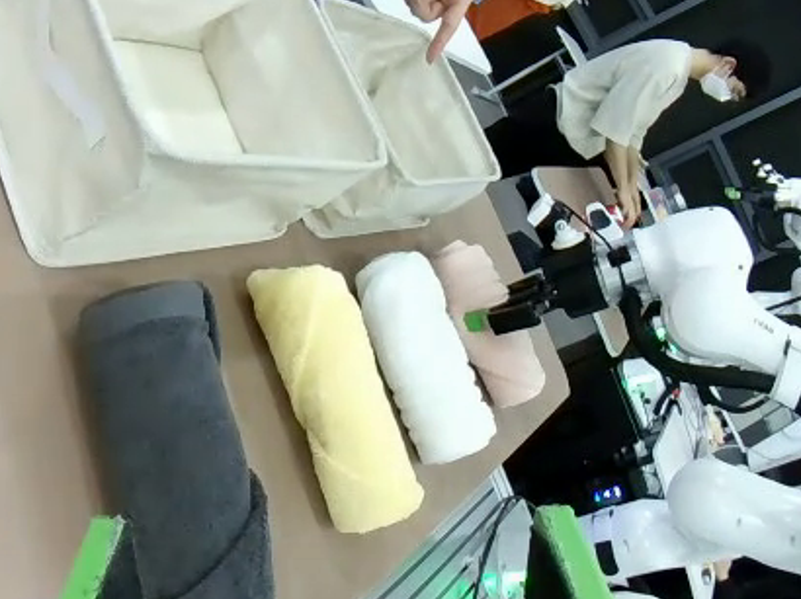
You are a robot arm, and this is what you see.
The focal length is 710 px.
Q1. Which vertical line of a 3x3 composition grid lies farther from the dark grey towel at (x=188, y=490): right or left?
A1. right

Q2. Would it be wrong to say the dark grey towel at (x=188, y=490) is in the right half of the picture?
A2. yes

